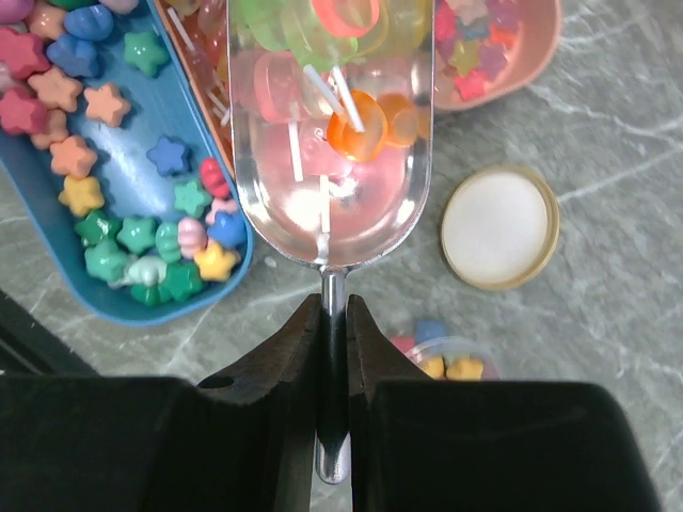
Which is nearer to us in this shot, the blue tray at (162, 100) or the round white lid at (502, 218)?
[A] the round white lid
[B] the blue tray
[B]
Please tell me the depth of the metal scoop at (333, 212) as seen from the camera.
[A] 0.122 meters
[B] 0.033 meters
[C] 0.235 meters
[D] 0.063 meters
[A]
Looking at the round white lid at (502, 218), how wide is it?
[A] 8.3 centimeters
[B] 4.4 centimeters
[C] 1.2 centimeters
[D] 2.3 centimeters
[A]
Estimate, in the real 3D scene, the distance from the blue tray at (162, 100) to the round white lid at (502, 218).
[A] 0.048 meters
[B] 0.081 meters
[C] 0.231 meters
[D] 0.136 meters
[C]
